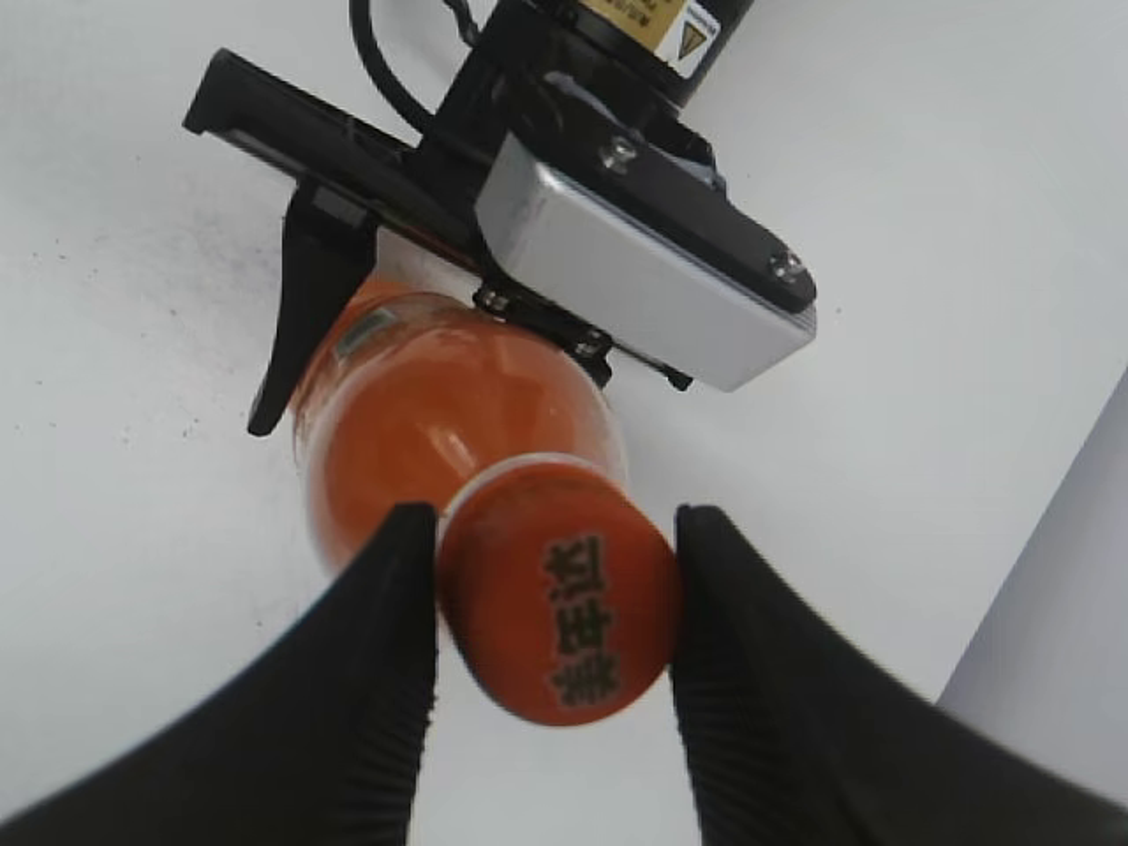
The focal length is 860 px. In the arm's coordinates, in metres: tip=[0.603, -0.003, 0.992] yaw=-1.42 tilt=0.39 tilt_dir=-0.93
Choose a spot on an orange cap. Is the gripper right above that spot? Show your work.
Orange cap: pixel (561, 608)
Where the gripper would land: (559, 572)
Offset right in the picture ≈ -0.006 m
Offset up in the picture ≈ 0.004 m
Picture right, in the arm's axes = (cos(yaw), sin(yaw)) = (cos(-1.42), sin(-1.42)) = (0.150, -0.989)
Picture up, in the arm's axes = (-sin(yaw), cos(yaw)) = (0.989, 0.150)
Move = offset right × picture right + offset up × picture up = -0.006 × (0.150, -0.989) + 0.004 × (0.989, 0.150) = (0.003, 0.007) m
Goal = tip + move = (0.603, -0.003) + (0.003, 0.007) = (0.606, 0.004) m
Length of the move = √(0.003² + 0.007²) = 0.008 m
Lined up (within 0.02 m)? 0.008 < 0.02, so yes
